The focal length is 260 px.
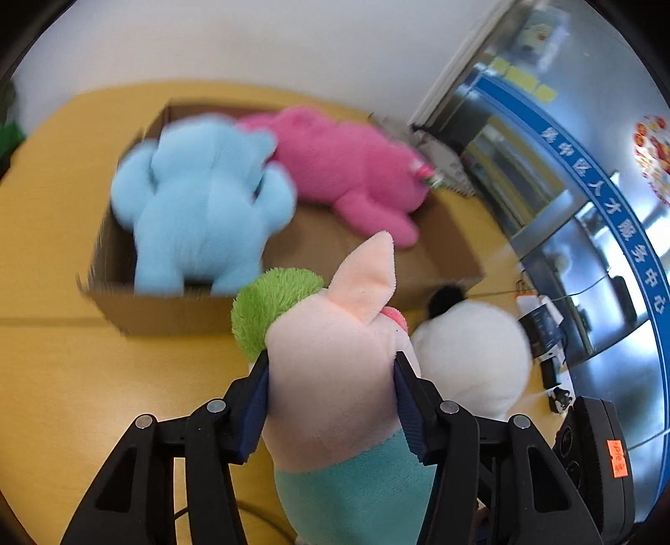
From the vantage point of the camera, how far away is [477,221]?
2.137 feet

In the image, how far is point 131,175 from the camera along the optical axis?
15.1 centimetres

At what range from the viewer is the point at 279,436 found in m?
0.101

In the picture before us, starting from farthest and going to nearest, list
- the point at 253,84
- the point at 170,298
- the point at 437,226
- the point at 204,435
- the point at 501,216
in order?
the point at 501,216 > the point at 253,84 > the point at 437,226 > the point at 170,298 > the point at 204,435

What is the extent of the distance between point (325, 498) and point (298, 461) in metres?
0.023

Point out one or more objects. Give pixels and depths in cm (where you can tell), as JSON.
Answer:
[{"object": "table", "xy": [62, 377]}, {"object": "pig plush", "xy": [335, 377], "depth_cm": 10.0}, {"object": "blue plush", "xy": [201, 222], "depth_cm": 16.9}]

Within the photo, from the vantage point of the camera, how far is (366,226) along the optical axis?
0.345 m

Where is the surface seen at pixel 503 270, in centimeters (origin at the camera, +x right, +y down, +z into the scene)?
(44.5, -4.9, 56.2)

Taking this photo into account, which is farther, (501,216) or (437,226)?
(501,216)

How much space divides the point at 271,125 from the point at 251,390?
316 mm

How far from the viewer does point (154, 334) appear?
17.6cm

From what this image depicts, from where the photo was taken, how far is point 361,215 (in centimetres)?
33.9

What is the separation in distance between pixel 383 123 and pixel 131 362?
2.910 ft

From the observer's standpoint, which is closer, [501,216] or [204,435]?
[204,435]

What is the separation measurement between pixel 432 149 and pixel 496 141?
355mm

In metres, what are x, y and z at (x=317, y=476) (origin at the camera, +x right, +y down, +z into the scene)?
(-0.007, 0.085, 0.095)

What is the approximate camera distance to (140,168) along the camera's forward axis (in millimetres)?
157

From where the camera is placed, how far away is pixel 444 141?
2.587 feet
